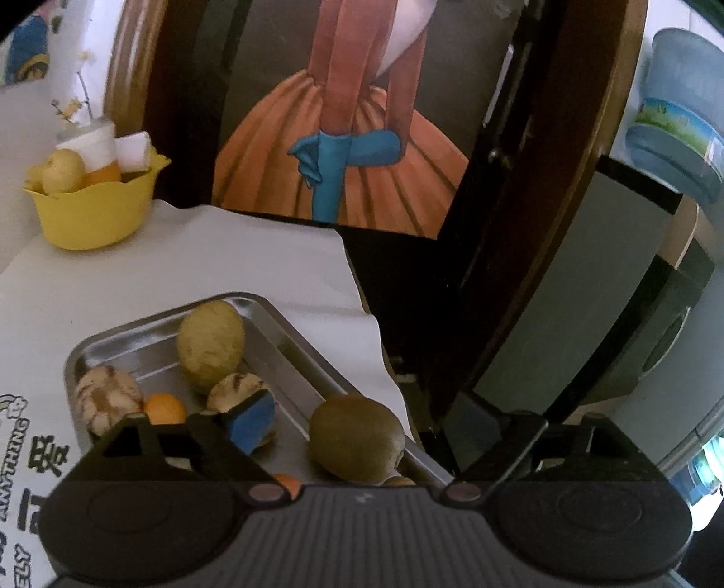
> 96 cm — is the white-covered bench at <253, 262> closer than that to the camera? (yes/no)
Yes.
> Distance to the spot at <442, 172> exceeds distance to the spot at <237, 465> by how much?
70.7 cm.
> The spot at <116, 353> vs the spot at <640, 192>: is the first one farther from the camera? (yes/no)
No.
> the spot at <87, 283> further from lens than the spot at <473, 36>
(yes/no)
No.
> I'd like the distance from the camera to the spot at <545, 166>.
66.8 cm.
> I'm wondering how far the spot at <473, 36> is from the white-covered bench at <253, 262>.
71.9 cm.
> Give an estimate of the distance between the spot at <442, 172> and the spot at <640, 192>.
48.2 cm.
